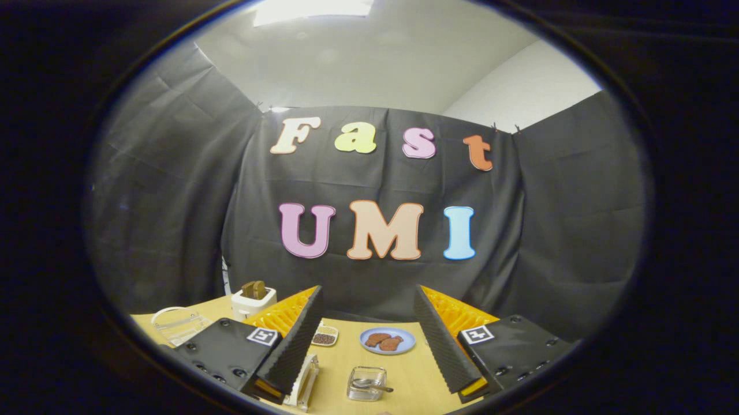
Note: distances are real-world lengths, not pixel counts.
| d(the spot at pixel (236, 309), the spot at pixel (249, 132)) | 116 centimeters |
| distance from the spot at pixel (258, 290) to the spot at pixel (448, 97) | 272 centimeters |
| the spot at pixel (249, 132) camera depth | 93 centimeters |
